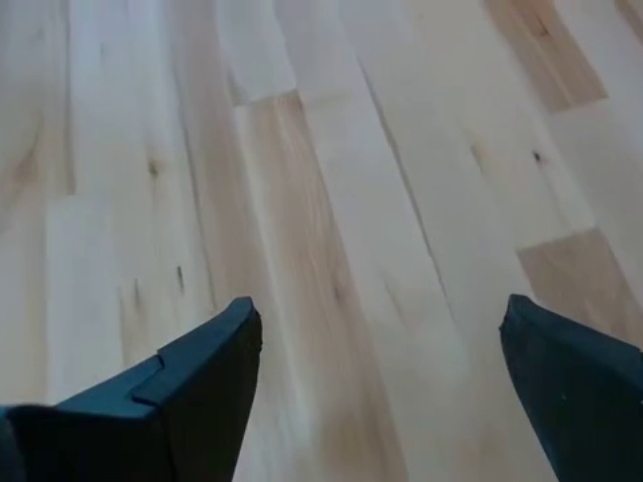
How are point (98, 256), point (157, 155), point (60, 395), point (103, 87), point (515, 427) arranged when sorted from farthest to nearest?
1. point (103, 87)
2. point (157, 155)
3. point (98, 256)
4. point (60, 395)
5. point (515, 427)

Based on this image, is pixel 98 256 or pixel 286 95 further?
pixel 286 95

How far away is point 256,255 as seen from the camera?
248 millimetres

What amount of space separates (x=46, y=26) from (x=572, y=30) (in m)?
0.386

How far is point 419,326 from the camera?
0.219 metres

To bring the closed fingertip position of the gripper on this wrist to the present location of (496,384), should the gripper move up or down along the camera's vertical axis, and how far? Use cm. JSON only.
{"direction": "down", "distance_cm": 4.9}

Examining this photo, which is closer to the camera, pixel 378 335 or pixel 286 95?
pixel 378 335

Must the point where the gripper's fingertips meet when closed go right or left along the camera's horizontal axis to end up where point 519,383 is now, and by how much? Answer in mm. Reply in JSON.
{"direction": "right", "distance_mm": 30}

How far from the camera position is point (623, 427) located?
2.51 inches

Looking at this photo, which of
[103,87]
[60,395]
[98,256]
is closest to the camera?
[60,395]

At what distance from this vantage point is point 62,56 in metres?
0.332

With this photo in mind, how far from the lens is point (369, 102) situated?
0.275 m

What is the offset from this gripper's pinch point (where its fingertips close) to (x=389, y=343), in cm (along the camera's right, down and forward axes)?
(2.0, 3.2, 11.0)

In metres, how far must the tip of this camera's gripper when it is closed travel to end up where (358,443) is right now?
0.122

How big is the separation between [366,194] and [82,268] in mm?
174

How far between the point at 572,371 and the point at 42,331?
0.886 ft

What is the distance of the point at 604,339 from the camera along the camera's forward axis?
0.078m

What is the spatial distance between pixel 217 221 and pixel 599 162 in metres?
0.221

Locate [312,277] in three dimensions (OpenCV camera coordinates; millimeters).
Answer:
(-5, 20, 238)

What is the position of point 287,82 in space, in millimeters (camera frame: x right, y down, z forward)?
(-22, -106, 290)

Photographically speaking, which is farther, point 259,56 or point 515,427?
point 259,56

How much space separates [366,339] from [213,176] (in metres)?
0.137

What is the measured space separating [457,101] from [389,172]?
6.5cm

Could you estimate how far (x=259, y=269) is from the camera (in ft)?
0.802

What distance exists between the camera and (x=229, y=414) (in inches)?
3.29

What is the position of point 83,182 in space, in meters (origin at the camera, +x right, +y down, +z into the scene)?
(-0.153, -0.038, 0.285)

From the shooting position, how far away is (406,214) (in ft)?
0.797
